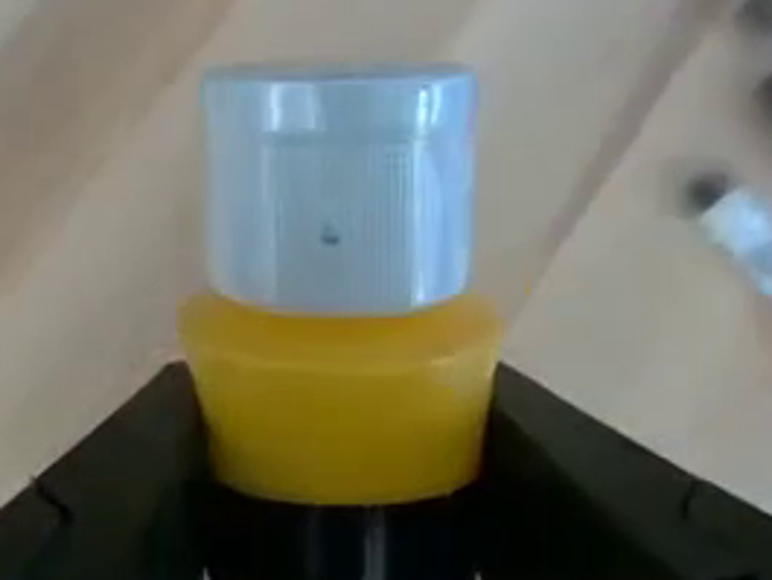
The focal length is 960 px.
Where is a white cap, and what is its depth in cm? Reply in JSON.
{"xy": [336, 141], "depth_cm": 8.2}
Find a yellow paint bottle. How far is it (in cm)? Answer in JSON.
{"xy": [342, 342], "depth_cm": 8.5}
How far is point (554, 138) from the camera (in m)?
0.21
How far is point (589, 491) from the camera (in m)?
0.07
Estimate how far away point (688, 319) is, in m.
0.22
